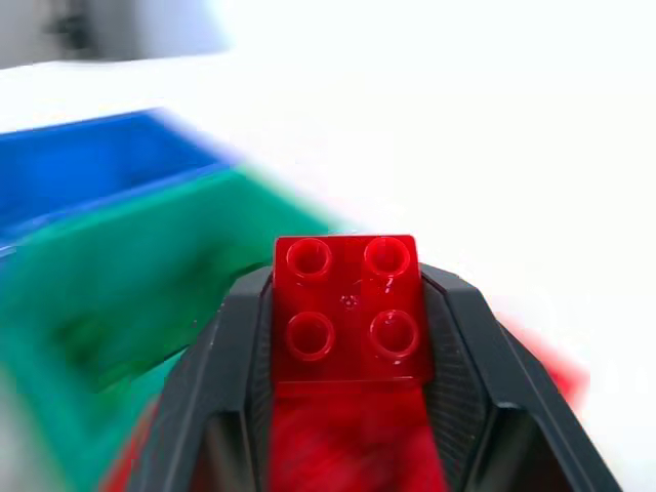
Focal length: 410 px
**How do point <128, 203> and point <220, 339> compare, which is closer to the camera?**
point <220, 339>

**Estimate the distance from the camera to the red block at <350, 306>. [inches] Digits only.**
3.2

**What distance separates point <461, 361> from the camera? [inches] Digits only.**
2.5

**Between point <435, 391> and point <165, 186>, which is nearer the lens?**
point <435, 391>

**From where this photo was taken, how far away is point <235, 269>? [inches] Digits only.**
10.6

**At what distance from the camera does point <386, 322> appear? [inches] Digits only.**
3.1

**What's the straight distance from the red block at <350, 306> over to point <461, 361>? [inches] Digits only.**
1.0

